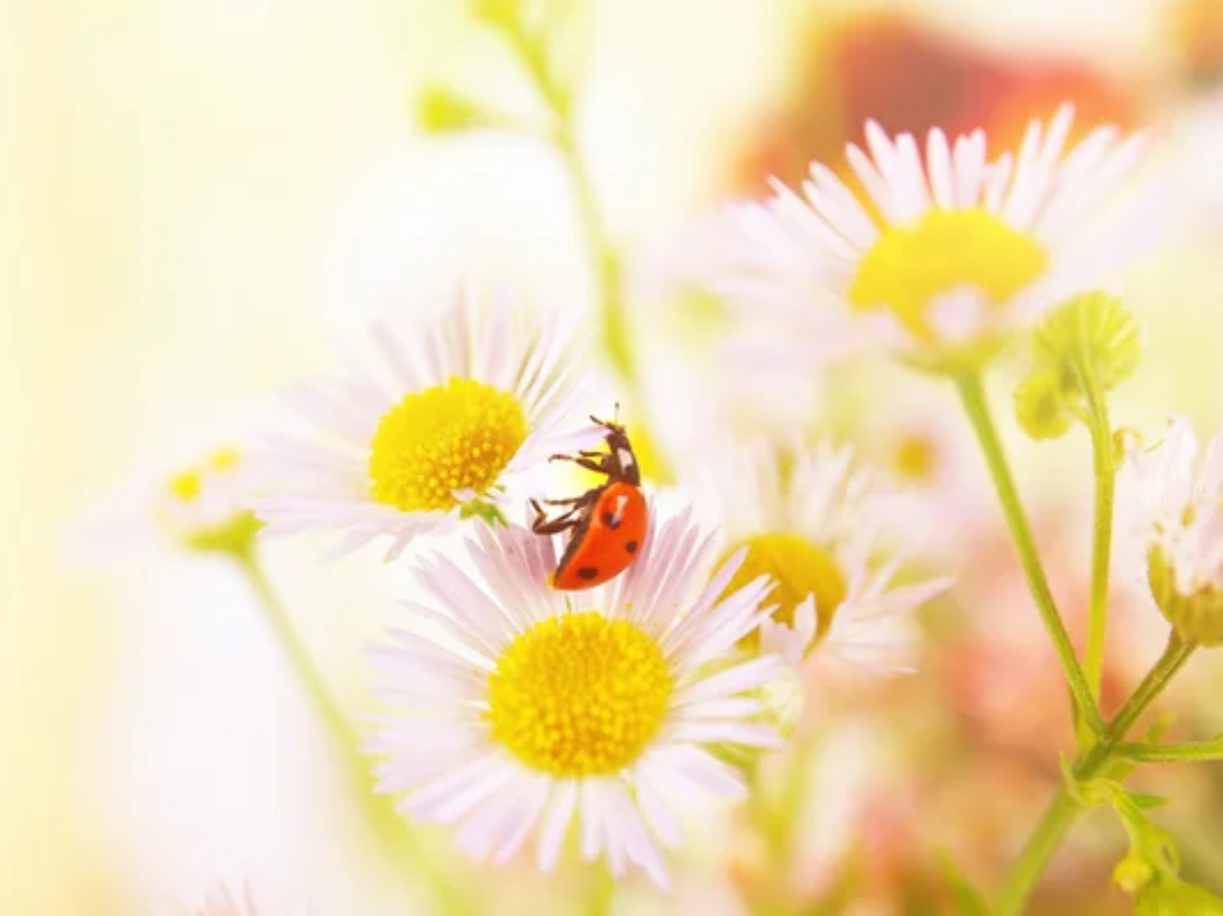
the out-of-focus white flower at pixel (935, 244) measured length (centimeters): 1.8
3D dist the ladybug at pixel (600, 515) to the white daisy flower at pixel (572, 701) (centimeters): 1.0
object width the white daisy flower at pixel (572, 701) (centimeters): 1.8
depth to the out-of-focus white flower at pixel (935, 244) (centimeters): 8.9
